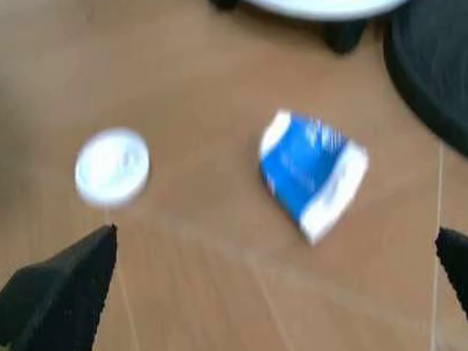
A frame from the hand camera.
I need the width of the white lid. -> About 95mm.
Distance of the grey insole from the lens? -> No grey insole in view.
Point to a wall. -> Wall not found.
